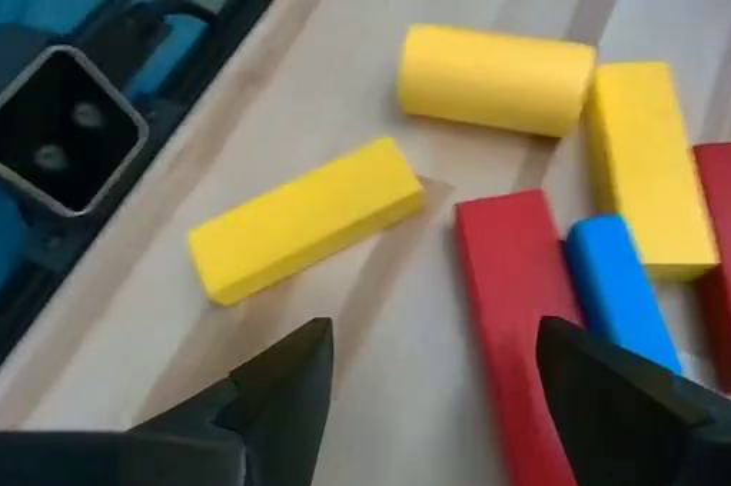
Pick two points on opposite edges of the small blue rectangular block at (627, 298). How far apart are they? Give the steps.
Physical size ≈ 1.8 cm
Endpoints: (586, 315), (651, 290)
Size in pixels = √((651 - 586)² + (315 - 290)²) = 70 px
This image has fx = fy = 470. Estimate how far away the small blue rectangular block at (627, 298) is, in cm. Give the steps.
Distance = focal length · physical size / size in pixels = 470 · 1.8 / 70 = 12.1 cm
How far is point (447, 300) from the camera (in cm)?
14.7
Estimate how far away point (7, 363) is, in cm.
15.3
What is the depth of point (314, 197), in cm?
15.0
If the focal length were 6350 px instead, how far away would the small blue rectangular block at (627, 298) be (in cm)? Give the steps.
Distance = focal length · physical size / size in pixels = 6350 · 1.8 / 70 = 163.3 cm
